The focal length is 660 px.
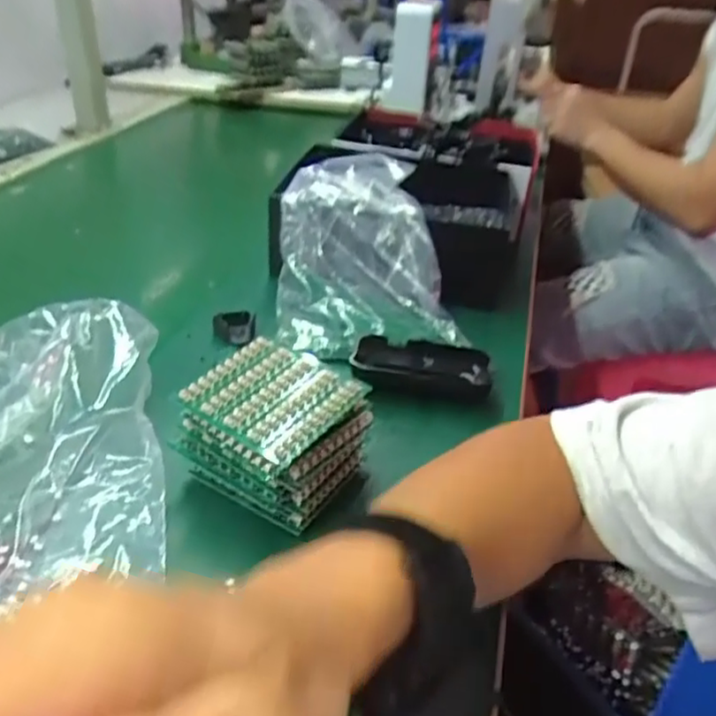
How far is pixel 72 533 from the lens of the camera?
376 millimetres

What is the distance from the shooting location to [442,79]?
1232 mm

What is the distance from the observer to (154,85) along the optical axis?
5.912ft

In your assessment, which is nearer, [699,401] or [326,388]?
[699,401]

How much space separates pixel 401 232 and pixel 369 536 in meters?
0.402

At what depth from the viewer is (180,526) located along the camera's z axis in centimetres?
42.3

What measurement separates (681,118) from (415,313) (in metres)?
1.223

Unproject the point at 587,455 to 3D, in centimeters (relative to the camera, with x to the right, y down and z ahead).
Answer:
(11.3, 4.8, 32.4)

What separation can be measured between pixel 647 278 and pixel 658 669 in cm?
58.1

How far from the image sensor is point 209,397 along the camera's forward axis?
1.273 ft

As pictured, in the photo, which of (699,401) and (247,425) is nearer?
(699,401)

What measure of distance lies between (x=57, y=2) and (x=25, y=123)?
256 millimetres

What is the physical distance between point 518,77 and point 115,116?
1.338m

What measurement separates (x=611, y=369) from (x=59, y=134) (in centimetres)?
105.8

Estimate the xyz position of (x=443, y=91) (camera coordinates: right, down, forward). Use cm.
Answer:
(16.8, -52.5, 129.2)

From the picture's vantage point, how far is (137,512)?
0.394 meters

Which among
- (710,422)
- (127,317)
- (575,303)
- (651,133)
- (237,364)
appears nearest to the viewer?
(710,422)

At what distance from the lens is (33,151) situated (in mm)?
1002

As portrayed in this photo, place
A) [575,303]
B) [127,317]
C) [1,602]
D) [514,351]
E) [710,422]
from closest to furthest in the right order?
[710,422] < [1,602] < [127,317] < [514,351] < [575,303]

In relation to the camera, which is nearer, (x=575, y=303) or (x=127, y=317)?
(x=127, y=317)

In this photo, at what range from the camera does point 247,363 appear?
41.5cm

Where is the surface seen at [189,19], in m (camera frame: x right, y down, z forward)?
(-0.381, -0.766, 1.482)

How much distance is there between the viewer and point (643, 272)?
3.539 ft
